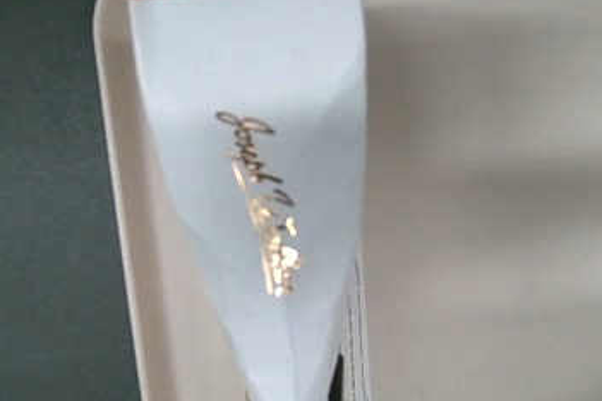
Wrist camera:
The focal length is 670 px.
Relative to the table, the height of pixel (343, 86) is 14 centimetres.
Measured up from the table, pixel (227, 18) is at 15 centimetres.
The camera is 25 centimetres above the table.
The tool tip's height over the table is 9 centimetres.
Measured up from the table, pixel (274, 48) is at 14 centimetres.
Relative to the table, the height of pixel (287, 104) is 14 centimetres.
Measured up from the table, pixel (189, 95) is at 15 centimetres.
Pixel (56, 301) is 0 centimetres above the table.
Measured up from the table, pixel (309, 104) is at 14 centimetres.
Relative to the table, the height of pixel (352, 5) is 14 centimetres.
